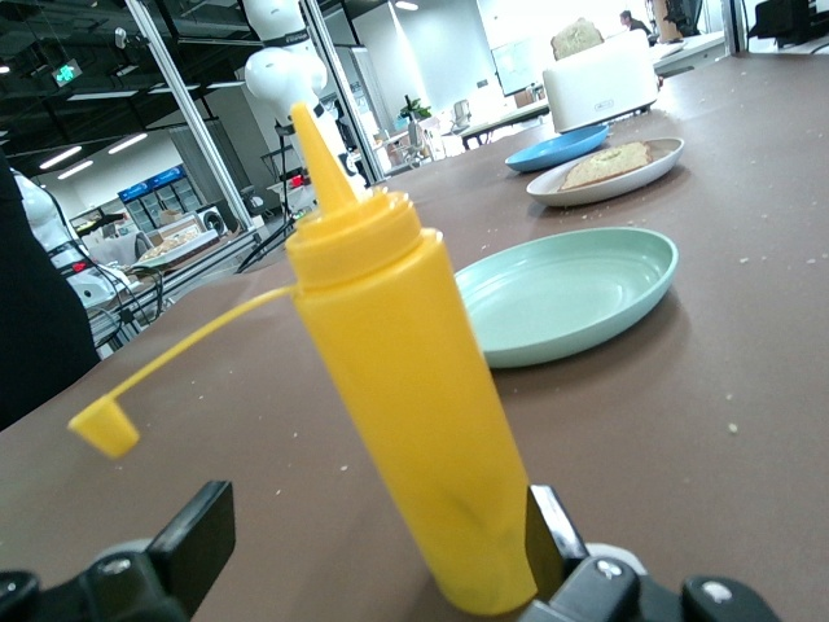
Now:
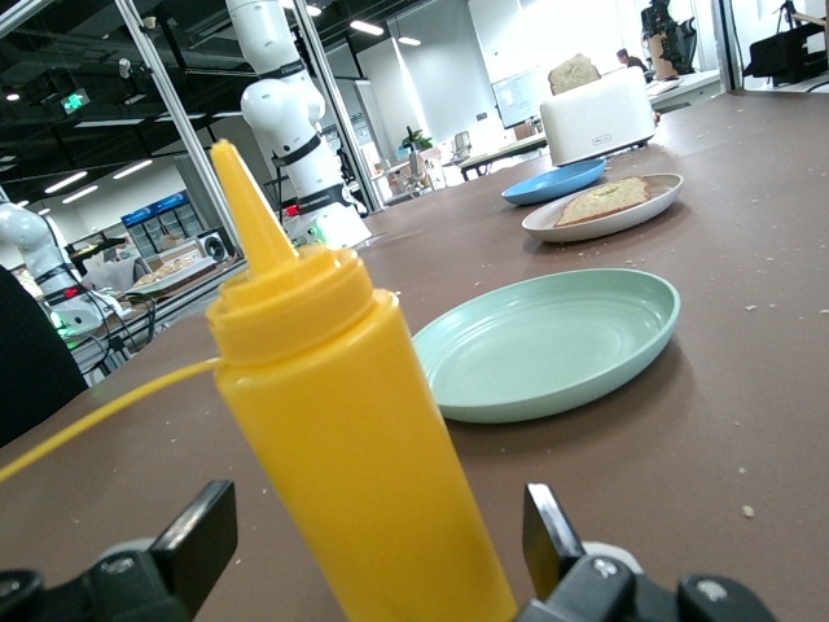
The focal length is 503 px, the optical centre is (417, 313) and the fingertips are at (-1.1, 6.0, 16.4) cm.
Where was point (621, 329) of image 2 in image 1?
[622, 283]
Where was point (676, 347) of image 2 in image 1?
[673, 297]
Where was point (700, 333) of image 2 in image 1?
[696, 284]
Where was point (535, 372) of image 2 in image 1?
[543, 323]
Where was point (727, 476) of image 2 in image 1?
[716, 401]
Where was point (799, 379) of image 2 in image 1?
[784, 320]
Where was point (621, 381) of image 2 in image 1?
[622, 327]
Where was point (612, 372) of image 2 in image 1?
[614, 318]
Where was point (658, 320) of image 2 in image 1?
[657, 273]
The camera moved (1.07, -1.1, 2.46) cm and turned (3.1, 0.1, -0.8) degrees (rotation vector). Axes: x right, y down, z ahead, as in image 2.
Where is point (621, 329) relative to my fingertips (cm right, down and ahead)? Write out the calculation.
Match in image 1: (622, 283)
Lens distortion: small
With the camera's turn undone = (622, 283) rotated by (-3.1, -0.1, 0.8) degrees = (621, 313)
Parallax in y = 313 - 329 = -16 px
Pixels from centre = 313 - 313 = 0 px
Depth = (focal length × move down - pixels from centre × move ahead) / parallax = (503 × (-1.1) - 0 × 2.46) / (-16) = (-553.3 - 0) / (-16) = -553.3 / (-16) = 34.6 cm
Right of the camera = (x - centre x) × depth / focal length = (621 - 417) × 34.6 / 503 = 14.0 cm
Down from the camera = (y - centre y) × depth / focal length = (329 - 313) × 34.6 / 503 = 1.1 cm
From the fingertips = (right, down, depth) - fingertips = (14.0, 1.1, 34.6) - (-1.1, 6.0, 16.4) = (15.1, -4.9, 18.2) cm
Would closing now pinch that exact spot? no
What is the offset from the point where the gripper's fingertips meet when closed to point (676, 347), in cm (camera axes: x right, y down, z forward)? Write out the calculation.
Match in image 1: (673, 297)
Lens distortion: small
With the camera's turn undone = (673, 297) rotated by (-3.1, -0.1, 0.8) degrees = (672, 328)
Parallax in y = 328 - 347 = -19 px
Pixels from centre = 328 - 313 = 15 px
Depth = (focal length × move down - pixels from centre × move ahead) / parallax = (503 × (-1.1) - 15 × 2.46) / (-19) = (-553.3 - 36.9) / (-19) = -590.2 / (-19) = 31.1 cm
Right of the camera = (x - centre x) × depth / focal length = (676 - 417) × 31.1 / 503 = 16.0 cm
Down from the camera = (y - centre y) × depth / focal length = (347 - 313) × 31.1 / 503 = 2.1 cm
From the fingertips = (right, down, depth) - fingertips = (16.0, 2.1, 31.1) - (-1.1, 6.0, 16.4) = (17.1, -3.9, 14.7) cm
Would closing now pinch that exact spot? no
